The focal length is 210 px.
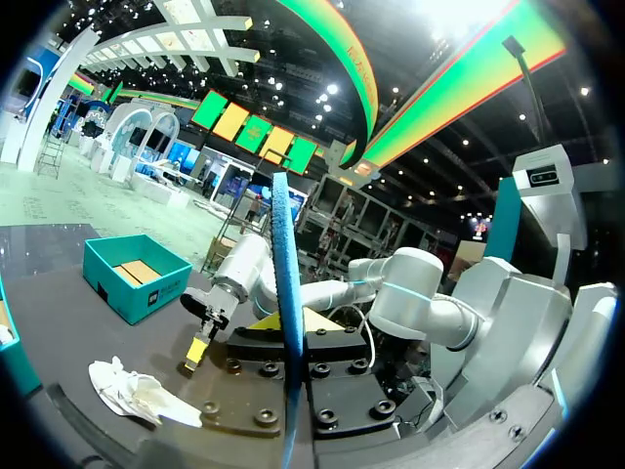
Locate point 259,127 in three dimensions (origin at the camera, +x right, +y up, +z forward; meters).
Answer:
(-1.649, 3.778, 6.528)

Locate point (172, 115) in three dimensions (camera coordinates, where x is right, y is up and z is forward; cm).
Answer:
(-390.9, 346.5, 438.6)

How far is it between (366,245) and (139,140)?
6.52 meters

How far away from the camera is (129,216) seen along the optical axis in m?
2.86

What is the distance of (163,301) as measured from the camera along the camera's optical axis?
1.908 feet

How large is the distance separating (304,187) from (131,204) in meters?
5.42

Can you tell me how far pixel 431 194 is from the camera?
669.7 cm

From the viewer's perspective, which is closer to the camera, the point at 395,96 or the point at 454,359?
the point at 454,359

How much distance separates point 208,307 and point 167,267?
57.5 cm

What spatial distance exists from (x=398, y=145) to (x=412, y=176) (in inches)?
87.55

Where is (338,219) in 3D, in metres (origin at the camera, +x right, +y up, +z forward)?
(0.369, 0.166, 2.325)

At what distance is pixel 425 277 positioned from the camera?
343 mm

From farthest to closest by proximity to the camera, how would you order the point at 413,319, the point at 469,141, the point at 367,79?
1. the point at 469,141
2. the point at 367,79
3. the point at 413,319

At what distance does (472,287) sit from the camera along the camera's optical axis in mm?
416

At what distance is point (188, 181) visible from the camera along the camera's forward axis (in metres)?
6.08

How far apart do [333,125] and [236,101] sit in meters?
3.76

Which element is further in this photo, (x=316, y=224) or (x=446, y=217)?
(x=446, y=217)

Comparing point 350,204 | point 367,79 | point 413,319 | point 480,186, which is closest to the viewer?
point 413,319

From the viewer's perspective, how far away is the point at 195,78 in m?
5.26

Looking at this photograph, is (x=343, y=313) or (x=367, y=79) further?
(x=367, y=79)

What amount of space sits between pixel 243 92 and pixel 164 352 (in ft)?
26.18

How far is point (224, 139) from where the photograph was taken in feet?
20.78

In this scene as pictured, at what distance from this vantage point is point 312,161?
711.4 cm
